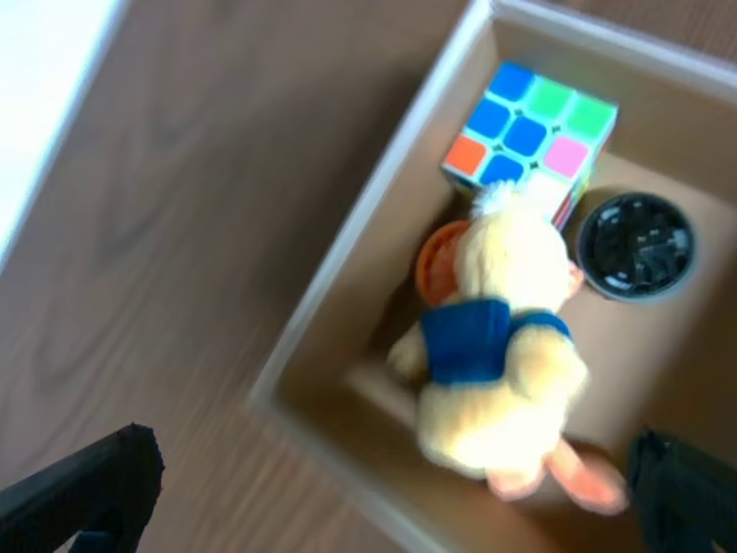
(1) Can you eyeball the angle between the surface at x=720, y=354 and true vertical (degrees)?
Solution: 85°
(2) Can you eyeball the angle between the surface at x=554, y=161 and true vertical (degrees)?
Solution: 85°
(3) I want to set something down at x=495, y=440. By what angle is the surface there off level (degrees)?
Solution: 16°
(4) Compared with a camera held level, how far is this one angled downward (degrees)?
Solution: 68°
